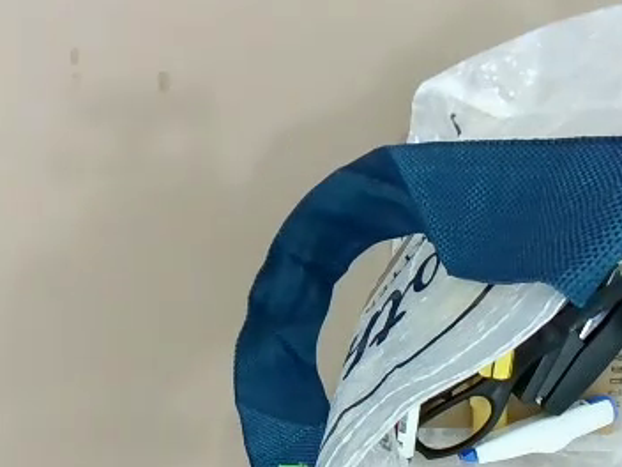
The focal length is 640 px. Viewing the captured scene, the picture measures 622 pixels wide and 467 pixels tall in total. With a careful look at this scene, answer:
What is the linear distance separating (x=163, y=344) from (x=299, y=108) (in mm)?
163

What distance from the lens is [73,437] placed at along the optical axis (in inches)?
14.66

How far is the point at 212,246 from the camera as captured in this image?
0.377m

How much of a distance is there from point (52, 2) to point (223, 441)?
0.961 ft

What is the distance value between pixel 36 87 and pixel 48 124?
2.5 centimetres

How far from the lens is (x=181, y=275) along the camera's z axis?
14.80 inches

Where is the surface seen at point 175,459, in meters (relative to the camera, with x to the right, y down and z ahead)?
(-0.087, 0.141, 0.382)

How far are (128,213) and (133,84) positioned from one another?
0.252 feet

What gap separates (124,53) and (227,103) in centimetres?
6.9

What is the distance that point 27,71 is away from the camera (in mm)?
354

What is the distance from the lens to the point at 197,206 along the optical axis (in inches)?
14.74

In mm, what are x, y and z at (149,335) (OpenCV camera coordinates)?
(-98, 60, 375)

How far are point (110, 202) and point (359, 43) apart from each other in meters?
0.177

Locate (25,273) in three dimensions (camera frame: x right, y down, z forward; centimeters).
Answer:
(-17.3, 2.1, 36.2)

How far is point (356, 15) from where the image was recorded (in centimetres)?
37.9

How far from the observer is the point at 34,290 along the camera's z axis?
0.364 m

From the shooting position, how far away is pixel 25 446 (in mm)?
368

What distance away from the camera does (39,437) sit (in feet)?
1.212
